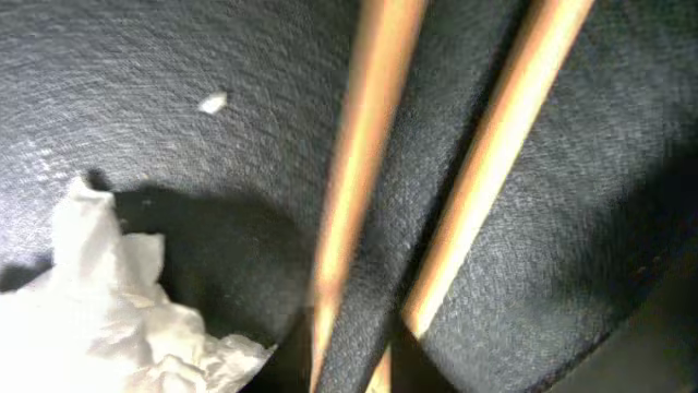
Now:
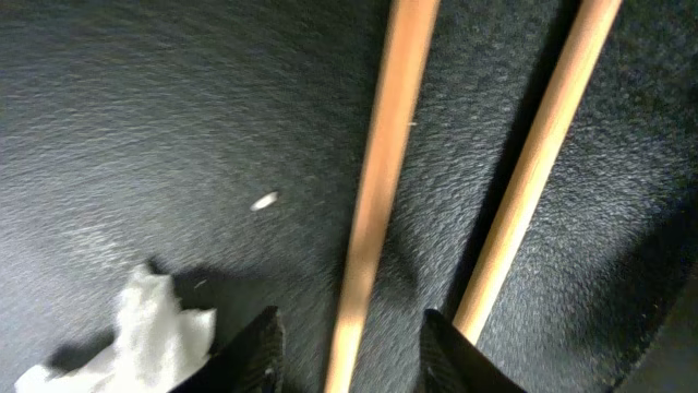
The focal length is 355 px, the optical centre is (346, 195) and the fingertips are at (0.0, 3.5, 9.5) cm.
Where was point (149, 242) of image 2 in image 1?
[86, 152]
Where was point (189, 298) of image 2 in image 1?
[134, 219]
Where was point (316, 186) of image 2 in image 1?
[274, 88]
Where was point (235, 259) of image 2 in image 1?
[182, 175]
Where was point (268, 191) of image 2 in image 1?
[217, 91]
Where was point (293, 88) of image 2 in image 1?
out of view
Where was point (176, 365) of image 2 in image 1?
[120, 291]
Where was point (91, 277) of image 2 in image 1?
[25, 190]
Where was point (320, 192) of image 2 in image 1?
[278, 96]
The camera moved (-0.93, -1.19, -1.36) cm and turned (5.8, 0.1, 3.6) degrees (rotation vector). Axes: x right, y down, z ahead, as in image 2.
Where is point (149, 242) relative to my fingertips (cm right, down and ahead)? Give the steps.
In image 1: (86, 152)
Lens distortion: small
Without the rotation = (86, 152) rotated by (-5.8, -0.1, -3.6) degrees = (85, 204)
Parallax in x = 85 - 149 = -64 px
Pixels from centre = 85 - 346 = -261 px
Depth = (focal length * move right - pixels from centre * move ahead) / parallax = (355 * (-0.93) - (-261) * (-1.36)) / (-64) = (-330.15 - 354.96) / (-64) = -685.11 / (-64) = 10.7 cm
Right of the camera = (x - centre x) * depth / focal length = (149 - 346) * 10.7 / 355 = -5.9 cm
Down from the camera = (y - centre y) * depth / focal length = (242 - 195) * 10.7 / 355 = 1.4 cm
From the fingertips = (right, down, depth) - fingertips = (-5.9, 1.4, 10.7) - (0.0, 3.5, 9.5) = (-5.9, -2.1, 1.2) cm
Is that point where the fingertips would close? no
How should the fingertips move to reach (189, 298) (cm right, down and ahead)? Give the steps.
In image 1: (134, 219)
Lens distortion: small
Without the rotation = (134, 219) rotated by (-5.8, -0.1, -3.6) degrees = (133, 269)
Parallax in x = 133 - 189 = -56 px
Pixels from centre = 133 - 346 = -213 px
Depth = (focal length * move right - pixels from centre * move ahead) / parallax = (355 * (-0.93) - (-213) * (-1.36)) / (-56) = (-330.15 - 289.68) / (-56) = -619.83 / (-56) = 11.1 cm
Right of the camera = (x - centre x) * depth / focal length = (189 - 346) * 11.1 / 355 = -4.9 cm
Down from the camera = (y - centre y) * depth / focal length = (298 - 195) * 11.1 / 355 = 3.2 cm
From the fingertips = (right, down, depth) - fingertips = (-4.9, 3.2, 11.1) - (0.0, 3.5, 9.5) = (-4.9, -0.3, 1.6) cm
Is that point where the fingertips would close? no
